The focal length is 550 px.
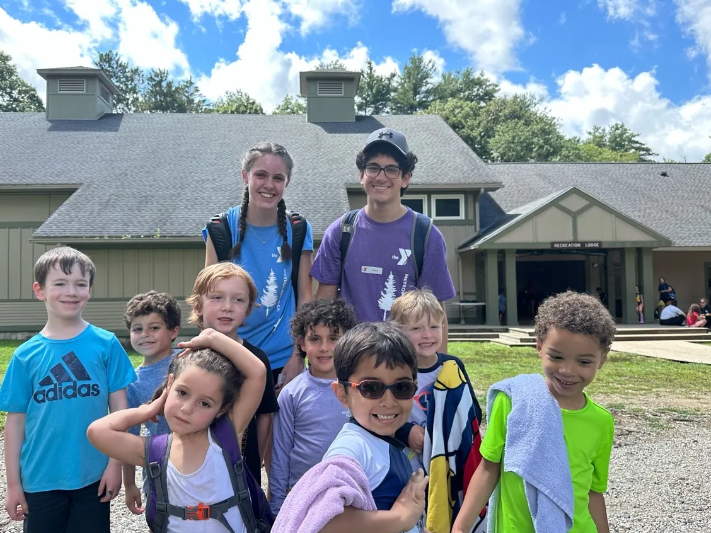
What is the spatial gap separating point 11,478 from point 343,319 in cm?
153

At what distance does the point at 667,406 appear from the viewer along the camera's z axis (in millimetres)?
6962

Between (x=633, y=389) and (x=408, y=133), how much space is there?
14585mm

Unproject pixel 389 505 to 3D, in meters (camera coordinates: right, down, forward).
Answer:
(0.10, 0.69, 1.60)

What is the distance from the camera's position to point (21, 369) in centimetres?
230

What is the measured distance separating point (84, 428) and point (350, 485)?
1.50 m

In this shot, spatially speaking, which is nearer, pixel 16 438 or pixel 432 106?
pixel 16 438

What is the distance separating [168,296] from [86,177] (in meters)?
16.1

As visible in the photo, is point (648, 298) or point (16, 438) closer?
point (16, 438)

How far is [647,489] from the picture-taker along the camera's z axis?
4236 mm

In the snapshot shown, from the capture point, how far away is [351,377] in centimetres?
169

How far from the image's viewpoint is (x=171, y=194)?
16580 millimetres

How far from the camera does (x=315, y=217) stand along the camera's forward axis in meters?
15.3

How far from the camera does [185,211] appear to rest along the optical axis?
15.8 meters

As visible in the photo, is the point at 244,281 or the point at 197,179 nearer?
the point at 244,281

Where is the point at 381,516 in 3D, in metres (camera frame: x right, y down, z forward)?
(0.07, 0.67, 1.47)

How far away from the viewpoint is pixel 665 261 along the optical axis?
19.9 m

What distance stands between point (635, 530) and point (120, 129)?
2100cm

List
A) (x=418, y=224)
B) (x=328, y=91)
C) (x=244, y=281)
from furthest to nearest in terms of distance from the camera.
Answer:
(x=328, y=91)
(x=418, y=224)
(x=244, y=281)

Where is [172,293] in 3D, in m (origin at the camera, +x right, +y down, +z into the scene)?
(-5.24, 0.76, 15.57)

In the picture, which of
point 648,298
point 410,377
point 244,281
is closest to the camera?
point 410,377

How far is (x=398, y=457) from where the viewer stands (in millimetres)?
1688

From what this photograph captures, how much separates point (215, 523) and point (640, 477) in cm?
388
